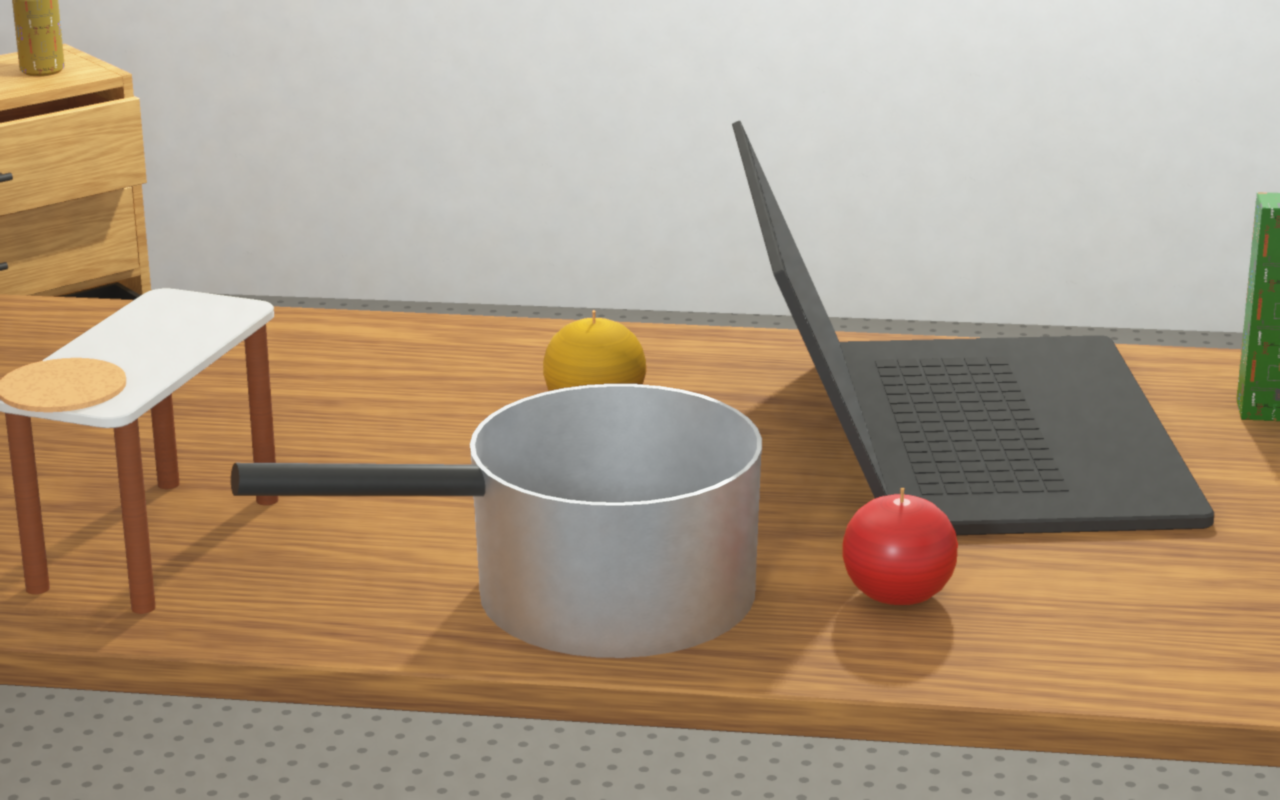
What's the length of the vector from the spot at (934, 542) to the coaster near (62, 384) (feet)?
About 2.0 feet.
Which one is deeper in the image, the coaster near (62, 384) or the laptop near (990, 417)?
The laptop.
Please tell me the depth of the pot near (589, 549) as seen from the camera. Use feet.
About 5.3 feet.
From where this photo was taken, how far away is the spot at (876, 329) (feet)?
About 14.9 feet.
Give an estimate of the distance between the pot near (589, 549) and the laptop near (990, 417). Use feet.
About 1.6 feet.
